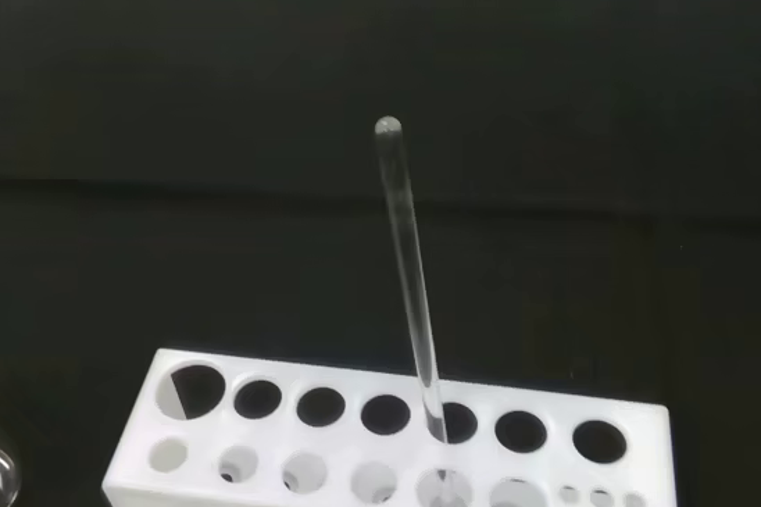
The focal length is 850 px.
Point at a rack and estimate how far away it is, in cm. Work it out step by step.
Pixel: (385, 461)
Opposite edges: (110, 463), (672, 463)
Size in the image = 672 - 110 = 562 px
Physical size ≈ 22.9 cm
Distance from the camera = focal length * physical size / size in the image = 850 * 22.9 / 562 = 34.6 cm
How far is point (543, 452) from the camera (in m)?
0.346
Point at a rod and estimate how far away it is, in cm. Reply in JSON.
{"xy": [410, 289], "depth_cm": 29.3}
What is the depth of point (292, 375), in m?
0.381
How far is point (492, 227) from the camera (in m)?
0.556
